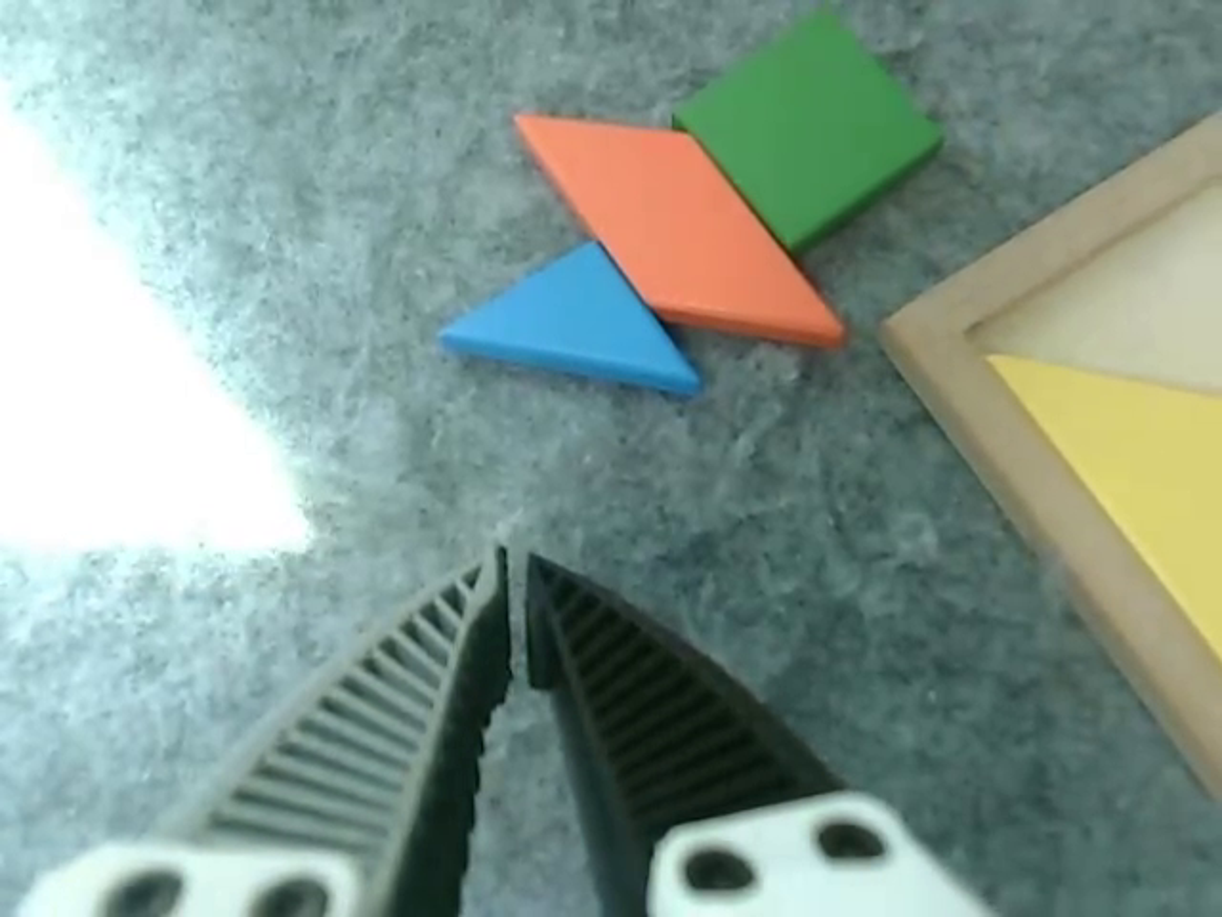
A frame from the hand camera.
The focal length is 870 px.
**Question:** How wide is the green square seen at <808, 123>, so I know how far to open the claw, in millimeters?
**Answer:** Just about 32 mm.

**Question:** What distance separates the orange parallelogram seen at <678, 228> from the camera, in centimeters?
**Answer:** Somewhere near 14.3 cm.

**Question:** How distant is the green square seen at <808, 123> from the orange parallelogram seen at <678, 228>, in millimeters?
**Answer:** Around 28 mm, point to point.

